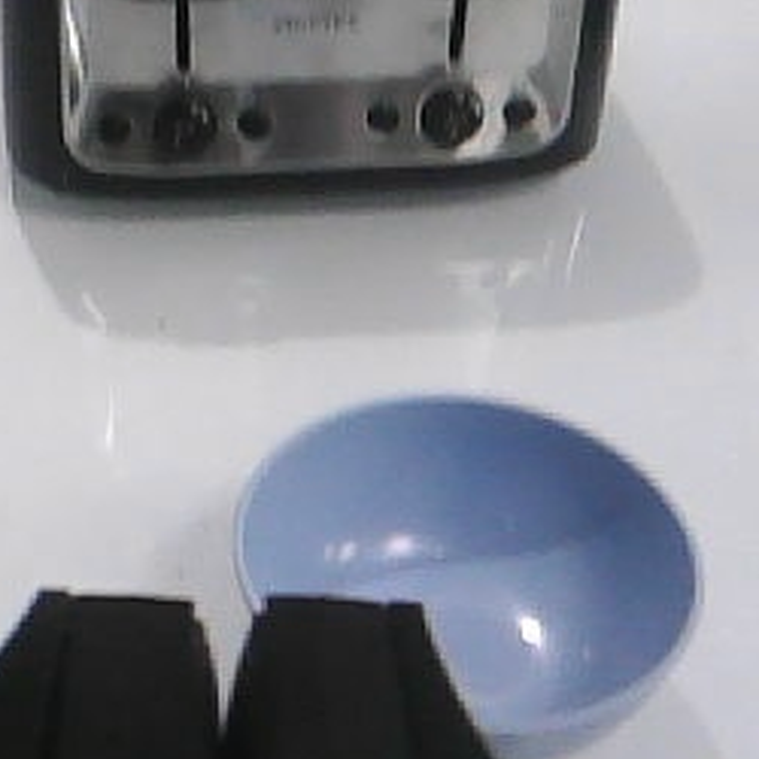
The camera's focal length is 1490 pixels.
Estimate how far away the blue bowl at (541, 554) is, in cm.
43.9
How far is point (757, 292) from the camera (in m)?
0.61
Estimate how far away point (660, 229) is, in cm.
64.7
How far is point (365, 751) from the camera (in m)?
0.09
